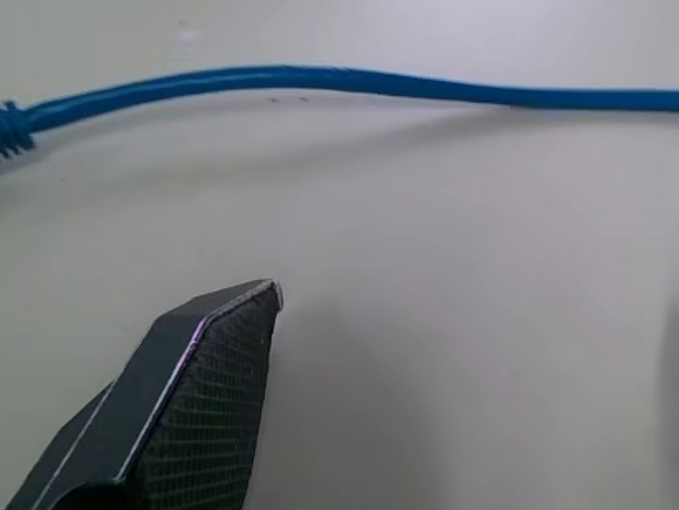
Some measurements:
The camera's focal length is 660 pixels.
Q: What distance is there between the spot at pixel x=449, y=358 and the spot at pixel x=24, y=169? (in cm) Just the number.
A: 8.5
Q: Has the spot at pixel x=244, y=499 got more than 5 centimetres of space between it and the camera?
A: Yes.
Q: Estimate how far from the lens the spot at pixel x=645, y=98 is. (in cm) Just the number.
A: 13.9
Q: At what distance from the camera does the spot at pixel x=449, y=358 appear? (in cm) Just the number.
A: 10.3
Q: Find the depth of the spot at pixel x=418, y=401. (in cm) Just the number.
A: 9.9
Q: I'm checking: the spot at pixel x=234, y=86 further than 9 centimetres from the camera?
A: Yes.
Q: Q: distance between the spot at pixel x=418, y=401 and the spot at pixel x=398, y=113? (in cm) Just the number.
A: 6.3
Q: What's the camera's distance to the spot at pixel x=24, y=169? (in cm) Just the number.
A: 12.5
